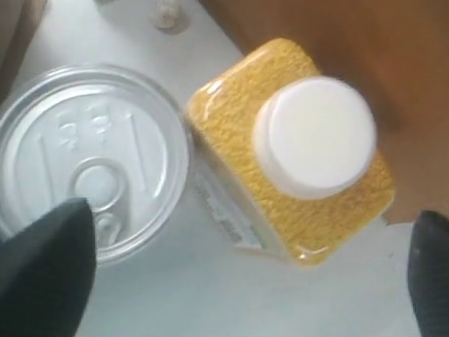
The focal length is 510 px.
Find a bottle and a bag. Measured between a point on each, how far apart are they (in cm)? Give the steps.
Bottle: pixel (314, 138), depth ≈ 17.2 cm
Bag: pixel (396, 4), depth ≈ 19.3 cm
Gap in the image plane ≈ 6.0 cm
Depth gap = 19.3 - 17.2 = 2.1 cm
Total distance = √(gap in the image plane² + depth gap²) = √(6.0² + 2.1²) = 6.4 cm
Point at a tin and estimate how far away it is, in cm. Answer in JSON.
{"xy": [88, 159], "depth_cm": 19.4}
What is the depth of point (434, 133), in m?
0.222
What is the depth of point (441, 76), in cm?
19.4
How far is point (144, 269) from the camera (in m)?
0.297
